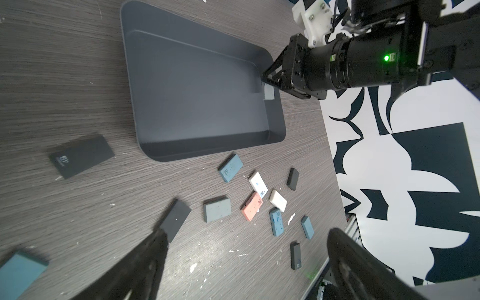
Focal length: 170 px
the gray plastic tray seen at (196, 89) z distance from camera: 27.9 cm.
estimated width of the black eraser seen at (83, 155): 3.0 cm.
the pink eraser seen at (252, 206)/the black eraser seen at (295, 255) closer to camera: The pink eraser.
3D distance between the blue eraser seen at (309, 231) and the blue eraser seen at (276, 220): 13.2 cm.
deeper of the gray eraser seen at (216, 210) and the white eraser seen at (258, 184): The white eraser.
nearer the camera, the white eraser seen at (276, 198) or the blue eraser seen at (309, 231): The white eraser.
